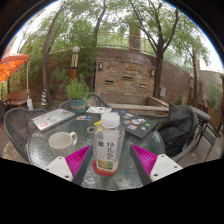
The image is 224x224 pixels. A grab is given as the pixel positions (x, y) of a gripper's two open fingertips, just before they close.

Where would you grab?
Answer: [[92, 122], [128, 136]]

